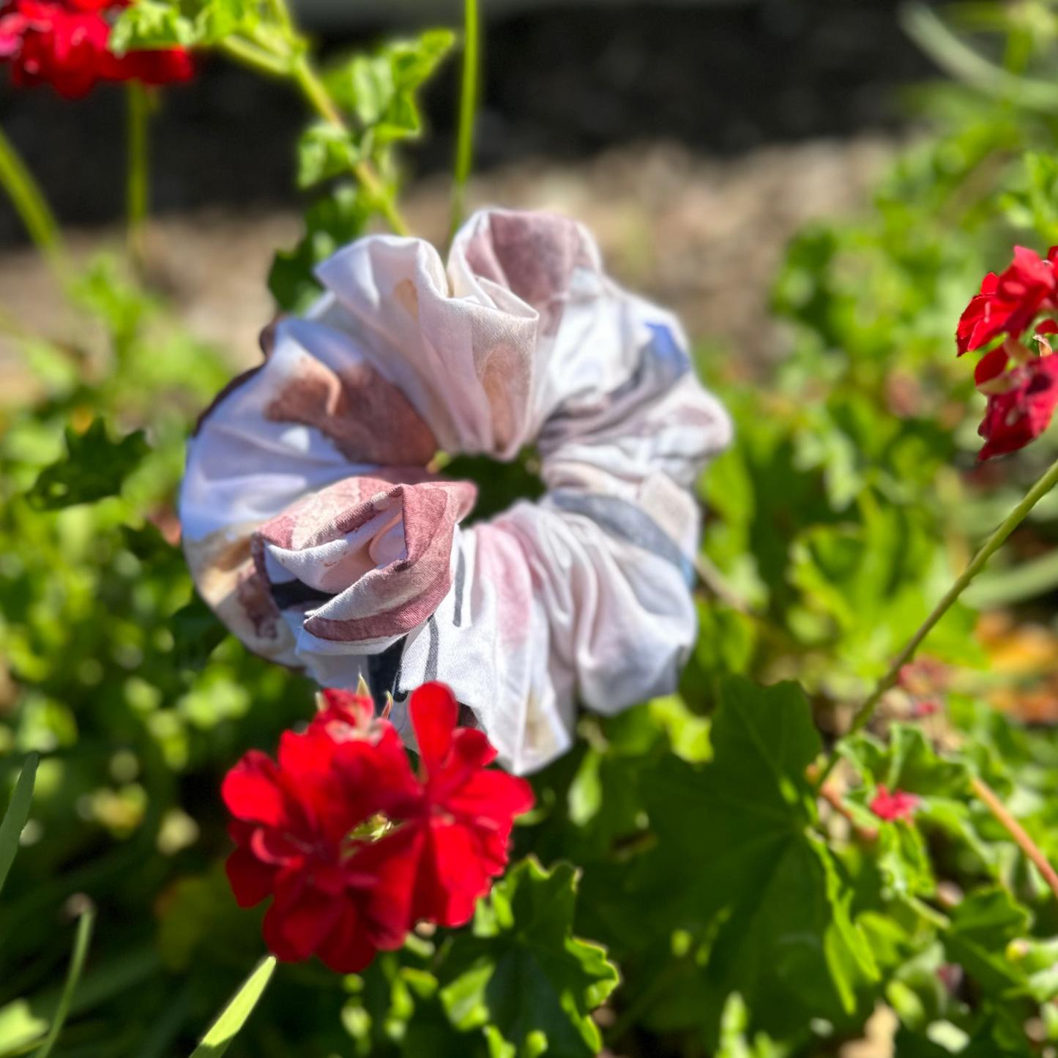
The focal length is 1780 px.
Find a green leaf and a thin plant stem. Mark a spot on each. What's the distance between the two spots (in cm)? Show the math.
Green leaf: at (753, 865), depth ≈ 39.4 cm
Thin plant stem: at (137, 168), depth ≈ 48.9 cm
Gap in the image plane ≈ 23.5 cm
Depth gap = 48.9 − 39.4 = 9.5 cm
Total distance = √(gap in the image plane² + depth gap²) = √(23.5² + 9.5²) = 25.3 cm
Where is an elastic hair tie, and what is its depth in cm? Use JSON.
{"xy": [392, 523], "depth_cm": 34.2}
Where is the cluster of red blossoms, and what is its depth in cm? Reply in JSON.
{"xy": [368, 827], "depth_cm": 32.6}
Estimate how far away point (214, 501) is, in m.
0.365
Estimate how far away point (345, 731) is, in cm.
31.3
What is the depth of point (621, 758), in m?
0.421
